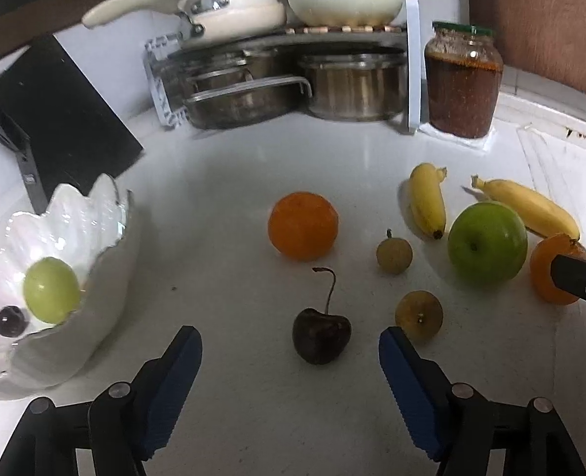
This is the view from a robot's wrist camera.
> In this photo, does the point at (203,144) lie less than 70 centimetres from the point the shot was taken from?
yes
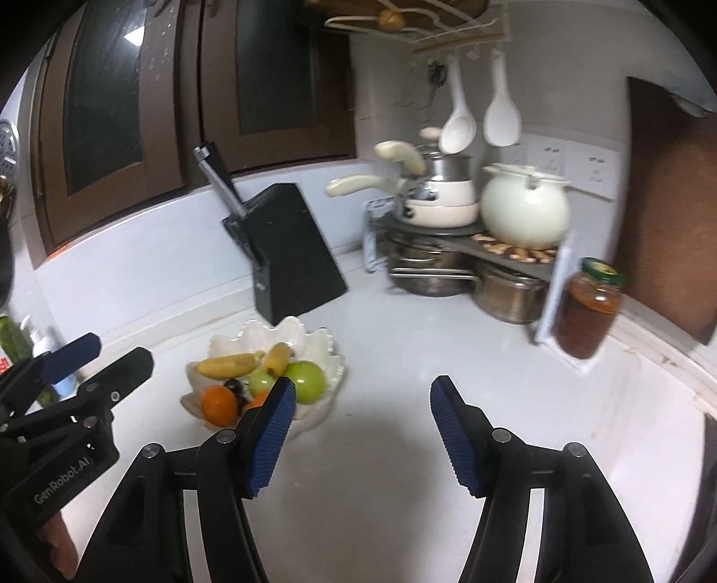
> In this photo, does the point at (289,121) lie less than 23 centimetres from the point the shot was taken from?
no
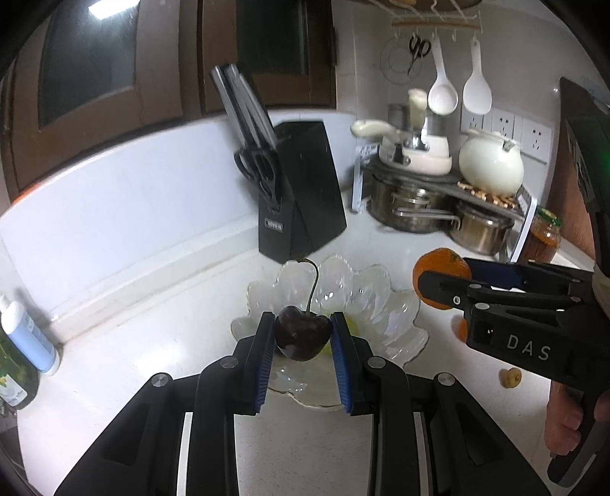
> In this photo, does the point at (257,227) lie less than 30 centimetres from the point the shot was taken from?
no
